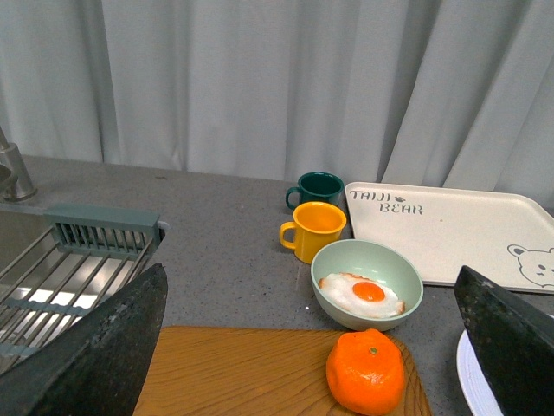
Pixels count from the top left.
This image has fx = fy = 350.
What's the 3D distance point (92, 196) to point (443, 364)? 628mm
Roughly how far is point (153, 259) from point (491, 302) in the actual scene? 483mm
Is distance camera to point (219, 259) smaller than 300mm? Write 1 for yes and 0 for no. 0
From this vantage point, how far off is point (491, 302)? 84mm
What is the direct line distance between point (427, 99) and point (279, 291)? 415mm
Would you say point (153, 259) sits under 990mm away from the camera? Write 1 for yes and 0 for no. 1
